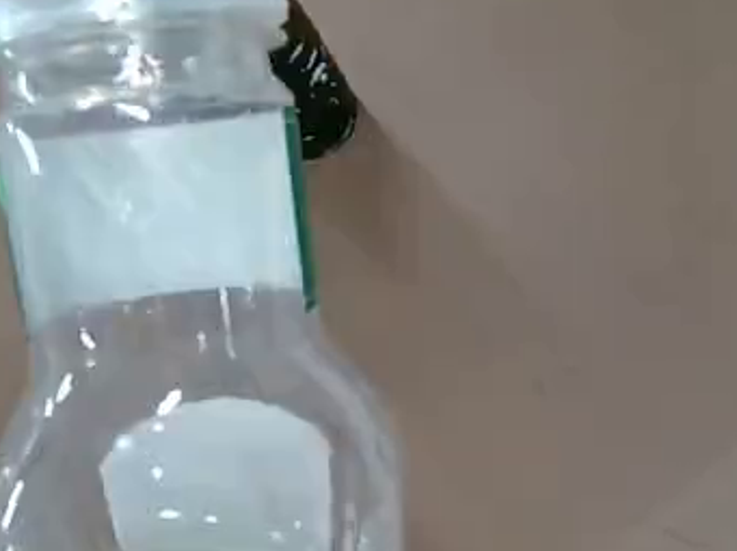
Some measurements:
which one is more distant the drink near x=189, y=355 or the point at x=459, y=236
point at x=459, y=236
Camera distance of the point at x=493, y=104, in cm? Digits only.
73.6
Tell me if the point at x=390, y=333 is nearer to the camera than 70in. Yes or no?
yes
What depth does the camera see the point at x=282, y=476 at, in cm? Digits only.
10.1
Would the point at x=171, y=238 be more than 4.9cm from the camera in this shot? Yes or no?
yes
